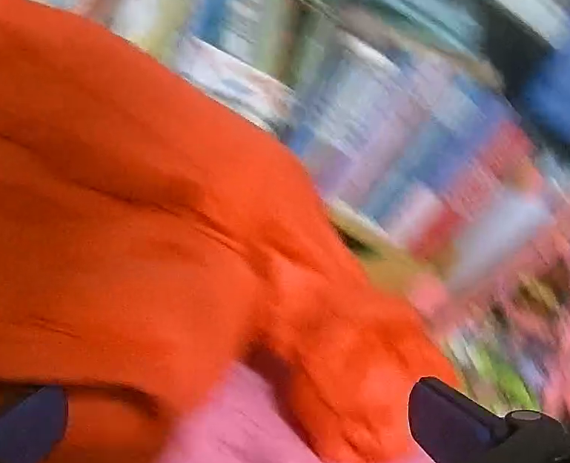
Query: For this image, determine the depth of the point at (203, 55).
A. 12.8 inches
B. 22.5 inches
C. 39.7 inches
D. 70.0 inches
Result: B
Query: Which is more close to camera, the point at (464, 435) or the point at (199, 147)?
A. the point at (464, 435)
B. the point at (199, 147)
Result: A
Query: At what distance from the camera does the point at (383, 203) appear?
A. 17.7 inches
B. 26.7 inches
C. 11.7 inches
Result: B
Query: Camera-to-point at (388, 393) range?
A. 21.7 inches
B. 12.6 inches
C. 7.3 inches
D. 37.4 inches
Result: B
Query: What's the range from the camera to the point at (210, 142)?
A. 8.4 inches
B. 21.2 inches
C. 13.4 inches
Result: C
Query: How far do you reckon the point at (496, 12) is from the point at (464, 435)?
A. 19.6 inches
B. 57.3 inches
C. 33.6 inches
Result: C
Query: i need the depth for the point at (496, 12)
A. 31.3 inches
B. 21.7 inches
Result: A
